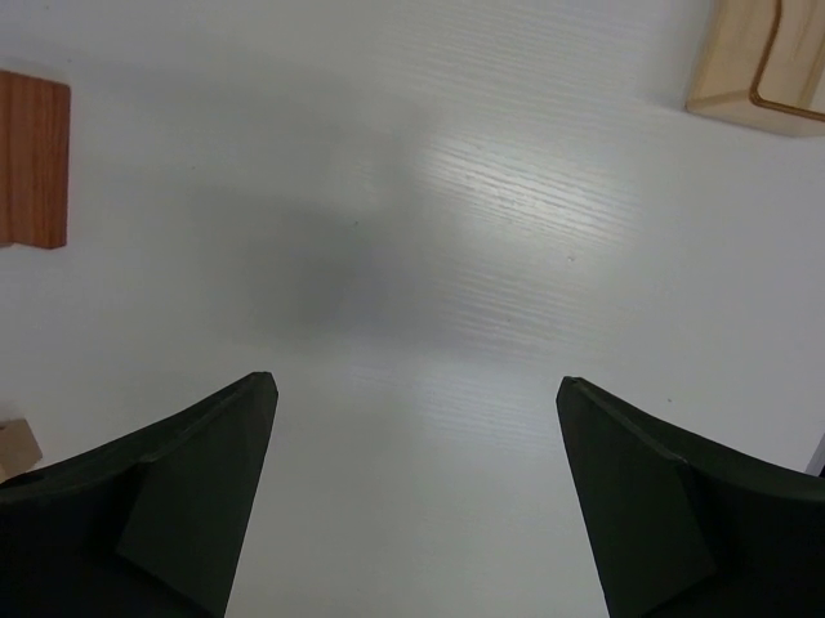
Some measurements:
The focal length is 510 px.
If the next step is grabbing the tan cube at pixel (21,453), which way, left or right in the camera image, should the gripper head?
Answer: left
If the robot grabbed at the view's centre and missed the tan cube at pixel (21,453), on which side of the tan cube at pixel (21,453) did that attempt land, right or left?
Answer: right
